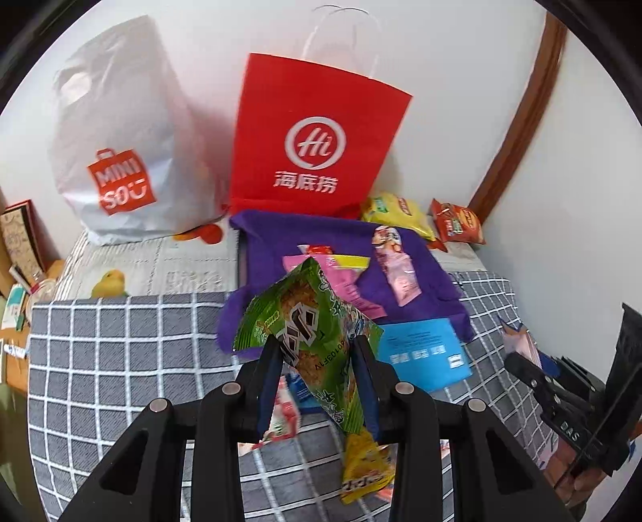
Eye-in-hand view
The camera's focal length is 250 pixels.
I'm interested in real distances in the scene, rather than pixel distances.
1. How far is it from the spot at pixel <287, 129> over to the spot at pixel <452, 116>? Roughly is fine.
0.43 m
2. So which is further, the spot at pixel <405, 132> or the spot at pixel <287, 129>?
the spot at pixel <405, 132>
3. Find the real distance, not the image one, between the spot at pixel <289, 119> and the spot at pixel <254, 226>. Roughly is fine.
0.17 m
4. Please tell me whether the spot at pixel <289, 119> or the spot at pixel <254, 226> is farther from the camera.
the spot at pixel <254, 226>
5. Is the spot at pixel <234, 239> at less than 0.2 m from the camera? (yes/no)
no
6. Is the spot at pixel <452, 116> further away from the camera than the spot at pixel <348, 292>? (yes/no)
yes
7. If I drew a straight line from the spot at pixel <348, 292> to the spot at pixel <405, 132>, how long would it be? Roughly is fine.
0.41 m
